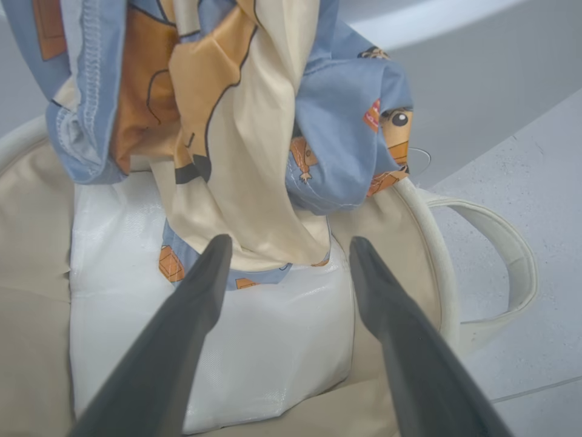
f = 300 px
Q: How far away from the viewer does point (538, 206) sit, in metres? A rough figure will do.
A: Looks like 0.53 m.
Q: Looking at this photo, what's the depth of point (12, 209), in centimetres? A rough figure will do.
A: Close to 22 cm.
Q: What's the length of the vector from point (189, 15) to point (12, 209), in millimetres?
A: They're about 211 mm apart.
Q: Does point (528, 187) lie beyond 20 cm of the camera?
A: yes
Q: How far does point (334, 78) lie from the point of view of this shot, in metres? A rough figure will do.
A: Roughly 0.13 m.
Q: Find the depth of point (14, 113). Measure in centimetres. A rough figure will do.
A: 22 cm or so.
